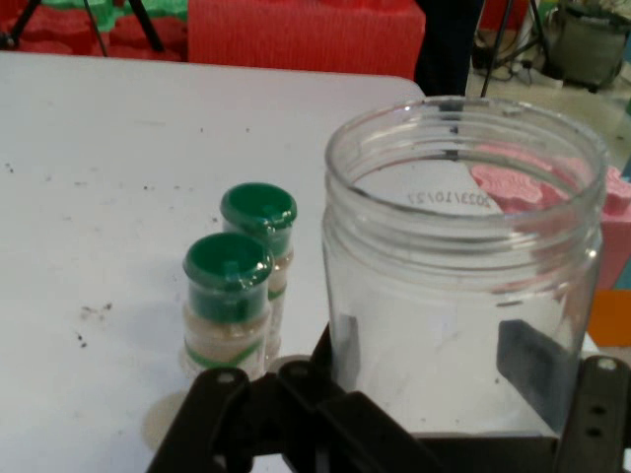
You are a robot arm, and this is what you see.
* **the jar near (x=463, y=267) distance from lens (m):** 0.116
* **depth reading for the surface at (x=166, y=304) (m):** 0.368
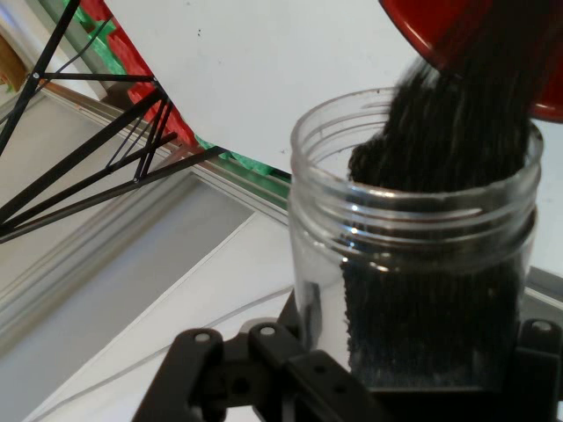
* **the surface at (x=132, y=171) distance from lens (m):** 1.366
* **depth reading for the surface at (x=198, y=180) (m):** 1.201
